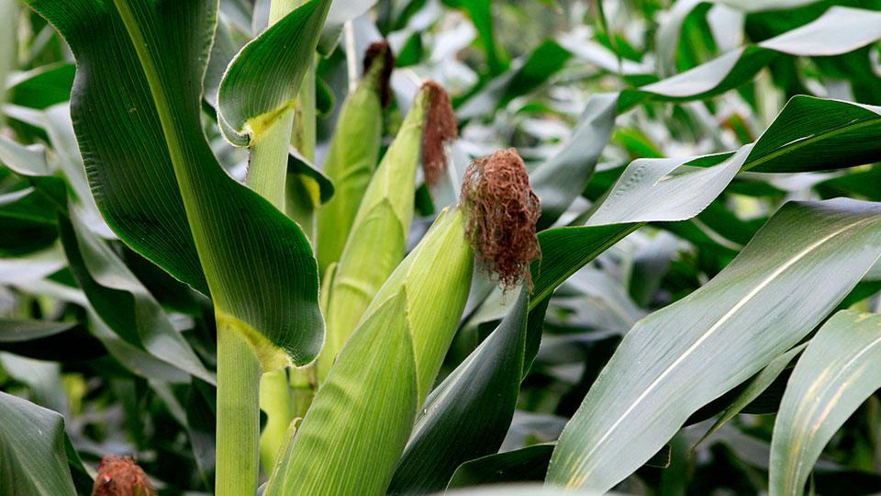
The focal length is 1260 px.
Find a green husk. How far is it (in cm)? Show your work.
Location: (378, 230)
Endpoints: (320, 378), (433, 84)
Span in pixels = √((433 − 320)² + (378 − 84)²) = 315 px
Real span ≈ 21.0 cm
Depth = focal length × real span / span in pixels = 1260 × 21.0 / 315 = 84.0 cm
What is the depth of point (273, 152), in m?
0.672
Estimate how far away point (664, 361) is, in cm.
67.2
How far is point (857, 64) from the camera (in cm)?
109.0
